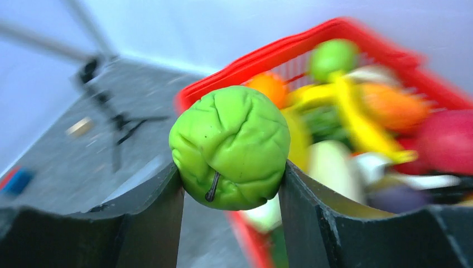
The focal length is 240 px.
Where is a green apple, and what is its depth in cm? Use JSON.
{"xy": [230, 138], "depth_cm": 11.1}
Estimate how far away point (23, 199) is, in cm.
60.3
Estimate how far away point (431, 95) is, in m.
0.315
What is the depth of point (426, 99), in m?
0.321
